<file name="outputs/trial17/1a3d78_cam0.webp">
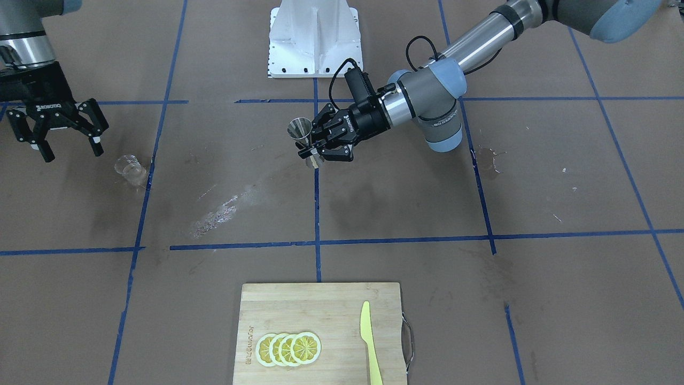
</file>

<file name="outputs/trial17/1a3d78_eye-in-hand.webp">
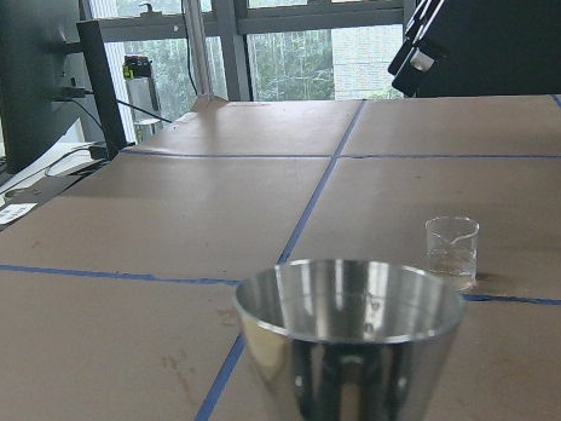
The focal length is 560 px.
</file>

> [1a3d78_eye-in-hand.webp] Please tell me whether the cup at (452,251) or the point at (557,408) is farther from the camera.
cup at (452,251)
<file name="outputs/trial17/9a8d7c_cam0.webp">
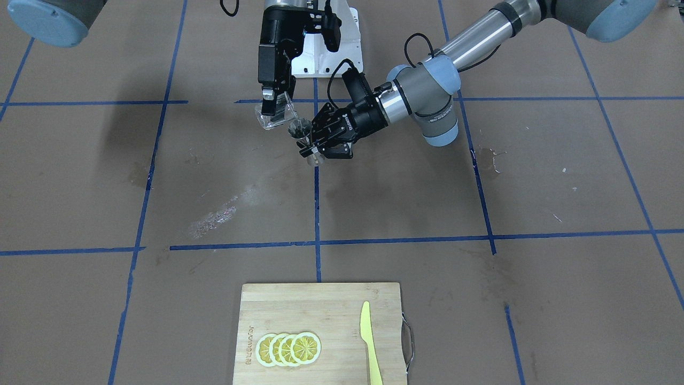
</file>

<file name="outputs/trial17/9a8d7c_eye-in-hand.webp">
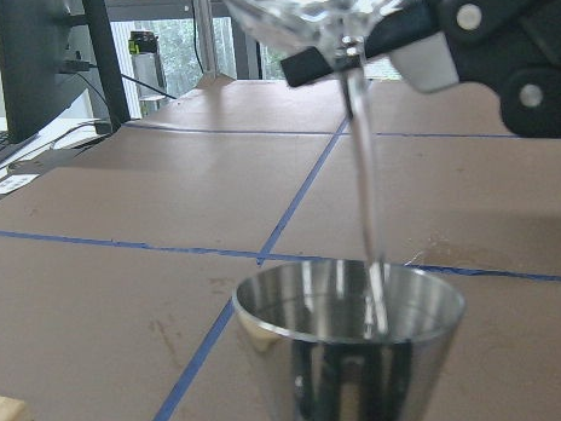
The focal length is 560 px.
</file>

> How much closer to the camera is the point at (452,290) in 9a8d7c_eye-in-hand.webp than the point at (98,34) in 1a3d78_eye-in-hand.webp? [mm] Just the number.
865
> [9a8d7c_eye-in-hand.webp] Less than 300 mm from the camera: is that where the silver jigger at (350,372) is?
Yes
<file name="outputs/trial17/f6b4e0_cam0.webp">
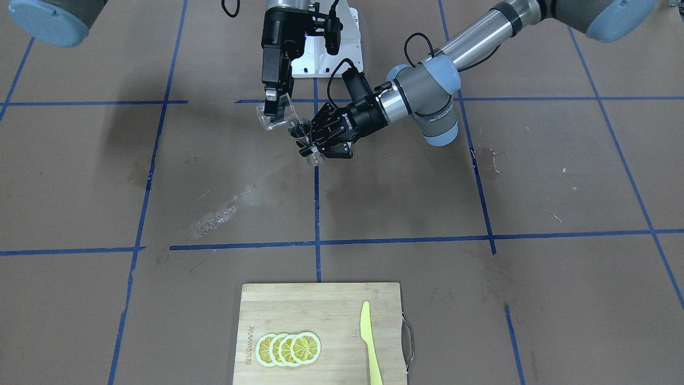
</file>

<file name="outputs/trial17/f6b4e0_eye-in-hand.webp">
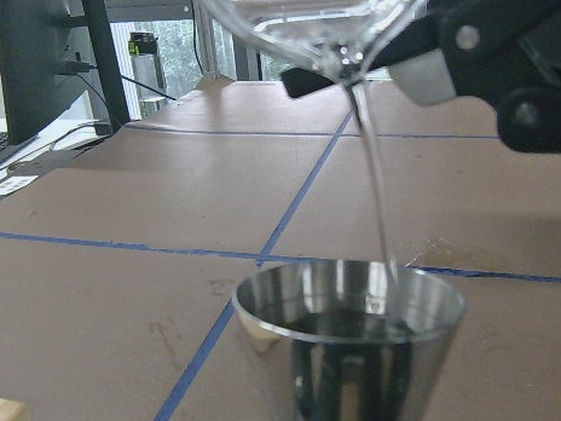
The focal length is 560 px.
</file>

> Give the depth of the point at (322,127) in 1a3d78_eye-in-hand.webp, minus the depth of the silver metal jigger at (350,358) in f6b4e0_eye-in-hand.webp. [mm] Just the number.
999
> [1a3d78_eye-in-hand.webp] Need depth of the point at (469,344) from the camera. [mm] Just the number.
466
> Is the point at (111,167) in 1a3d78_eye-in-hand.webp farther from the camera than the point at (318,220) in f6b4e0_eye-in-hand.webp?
Yes
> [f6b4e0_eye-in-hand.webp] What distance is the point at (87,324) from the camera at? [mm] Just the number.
495
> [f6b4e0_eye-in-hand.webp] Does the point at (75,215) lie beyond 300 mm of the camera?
Yes
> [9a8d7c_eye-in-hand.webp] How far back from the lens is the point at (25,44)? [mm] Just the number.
885
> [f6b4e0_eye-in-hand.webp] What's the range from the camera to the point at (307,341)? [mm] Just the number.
97
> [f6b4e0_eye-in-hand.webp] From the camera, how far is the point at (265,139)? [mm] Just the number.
927
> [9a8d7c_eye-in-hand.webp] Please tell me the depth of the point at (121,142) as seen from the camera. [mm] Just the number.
964
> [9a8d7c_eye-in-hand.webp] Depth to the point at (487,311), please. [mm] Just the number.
462
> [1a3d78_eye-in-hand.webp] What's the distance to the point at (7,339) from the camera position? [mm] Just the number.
534
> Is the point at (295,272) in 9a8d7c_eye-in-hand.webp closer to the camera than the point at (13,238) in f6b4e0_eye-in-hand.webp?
Yes
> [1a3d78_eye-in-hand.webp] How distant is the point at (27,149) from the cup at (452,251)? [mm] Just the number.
697
